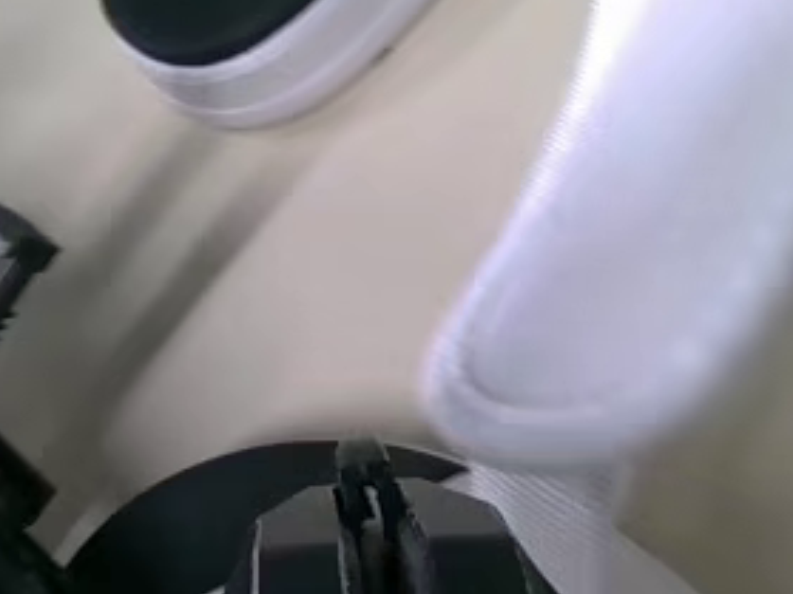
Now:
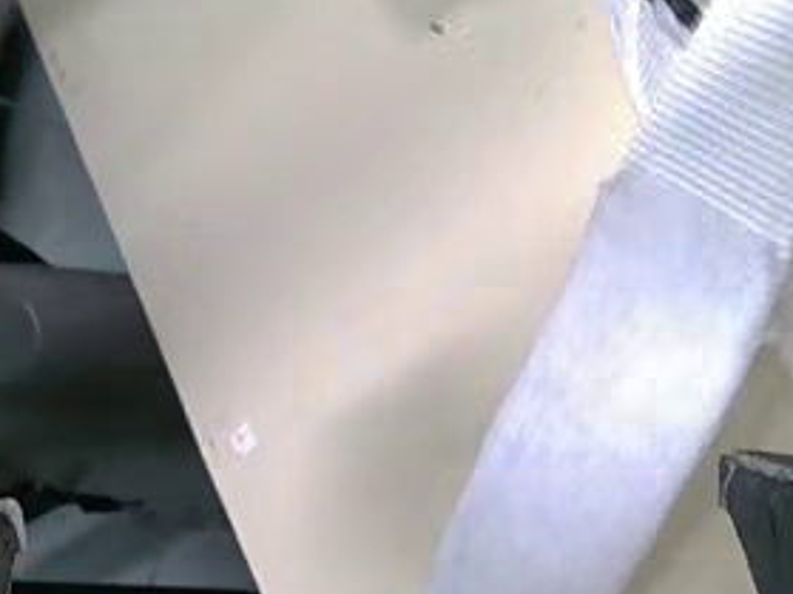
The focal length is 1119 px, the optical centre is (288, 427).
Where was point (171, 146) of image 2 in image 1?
out of view
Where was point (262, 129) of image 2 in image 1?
out of view
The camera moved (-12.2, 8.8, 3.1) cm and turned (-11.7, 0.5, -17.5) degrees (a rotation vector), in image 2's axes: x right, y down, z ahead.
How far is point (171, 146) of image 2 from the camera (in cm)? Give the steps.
In image 1: out of view, so can't triangulate
Depth by eye ≈ 23.7 cm
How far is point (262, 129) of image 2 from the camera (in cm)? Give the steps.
In image 1: out of view, so can't triangulate
Depth by eye ≈ 22.8 cm
